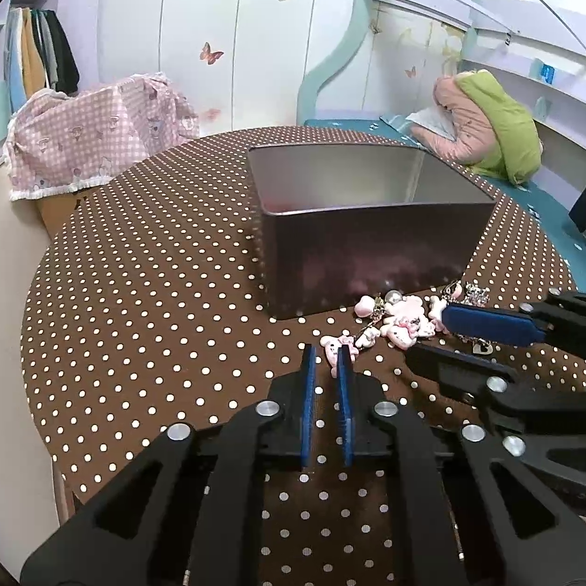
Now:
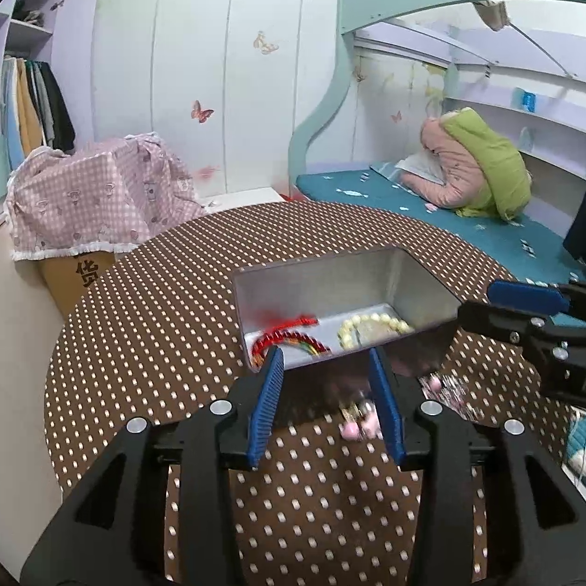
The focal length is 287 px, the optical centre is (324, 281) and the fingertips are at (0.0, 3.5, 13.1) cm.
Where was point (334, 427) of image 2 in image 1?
[350, 316]
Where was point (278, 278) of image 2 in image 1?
[295, 158]
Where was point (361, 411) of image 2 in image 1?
[385, 304]
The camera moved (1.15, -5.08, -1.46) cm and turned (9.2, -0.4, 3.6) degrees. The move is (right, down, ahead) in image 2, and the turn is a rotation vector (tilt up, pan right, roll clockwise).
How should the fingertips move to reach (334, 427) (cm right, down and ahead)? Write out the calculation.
Match in image 1: (350, 316)
Lens distortion: too large to triangulate
Estimated depth ≈ 17.4 cm
Right of the camera ≈ 0.7 cm
Down from the camera ≈ 9.7 cm
Offset = (right, down, depth) − fingertips = (0.7, 9.7, 17.4) − (0.0, 3.5, 13.1) = (0.7, 6.2, 4.3) cm
Would closing now pinch that exact spot? no
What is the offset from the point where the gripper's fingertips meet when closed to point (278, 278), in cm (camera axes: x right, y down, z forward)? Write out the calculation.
Match in image 1: (295, 158)
Lens distortion: too large to triangulate
Estimated depth ≈ 21.6 cm
Right of the camera = (x − centre x) × depth / focal length = (278 − 324) × 21.6 / 287 = -3.5 cm
Down from the camera = (y − centre y) × depth / focal length = (278 − 281) × 21.6 / 287 = -0.2 cm
Offset = (right, down, depth) − fingertips = (-3.5, -0.2, 21.6) − (0.0, 3.5, 13.1) = (-3.5, -3.7, 8.5) cm
Would closing now pinch that exact spot? no
